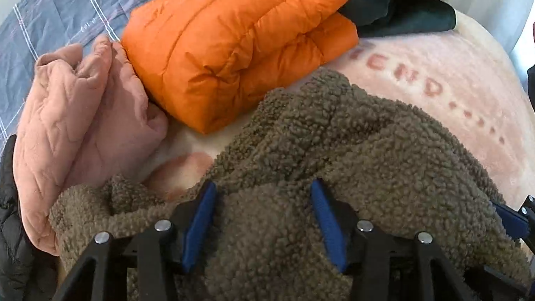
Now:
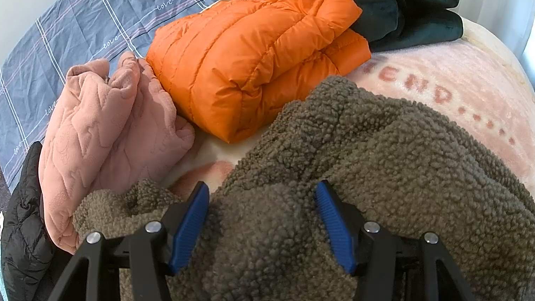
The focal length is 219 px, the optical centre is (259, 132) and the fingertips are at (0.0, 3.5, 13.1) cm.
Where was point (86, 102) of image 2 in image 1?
[54, 95]
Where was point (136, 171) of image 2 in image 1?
[107, 166]
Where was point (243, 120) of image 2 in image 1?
[219, 109]
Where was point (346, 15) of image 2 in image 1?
out of view
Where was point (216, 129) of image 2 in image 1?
[190, 119]
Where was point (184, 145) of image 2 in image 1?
[156, 136]
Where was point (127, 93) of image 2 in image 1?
[94, 82]
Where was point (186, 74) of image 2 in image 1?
[158, 59]
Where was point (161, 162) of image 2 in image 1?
[133, 155]
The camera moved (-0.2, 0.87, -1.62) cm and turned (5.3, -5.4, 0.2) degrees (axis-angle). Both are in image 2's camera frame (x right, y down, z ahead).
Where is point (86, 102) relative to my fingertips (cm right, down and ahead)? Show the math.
Match in image 1: (54, 95)
Lens distortion: too large to triangulate
Estimated depth ≈ 16.2 cm
Right of the camera ≈ -16.9 cm
Down from the camera ≈ -2.8 cm
Offset = (right, down, depth) − fingertips = (-16.9, -2.8, 16.2) − (0.0, 3.5, 13.1) = (-16.9, -6.3, 3.1) cm
Is that point where the fingertips would close? no
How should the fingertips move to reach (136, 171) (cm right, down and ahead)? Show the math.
Match in image 1: (107, 166)
Lens distortion: significant, but it mostly cancels in the depth
With the camera's turn undone = (107, 166) rotated by (-5.3, 5.4, -0.2) degrees = (134, 185)
Parallax in y = 185 − 171 = 14 px
Pixels from centre = 185 − 132 = 53 px
Depth = (focal length × move down − pixels from centre × move ahead) ÷ parallax = (219 × 0.87 − 53 × (-1.62)) ÷ 14 = (190.53 − (-85.86)) ÷ 14 = 276.39 ÷ 14 = 19.7 cm
Right of the camera ≈ -12.8 cm
Down from the camera ≈ 4.1 cm
Offset = (right, down, depth) − fingertips = (-12.8, 4.1, 19.7) − (0.0, 3.5, 13.1) = (-12.8, 0.6, 6.6) cm
Is that point where the fingertips would close? no
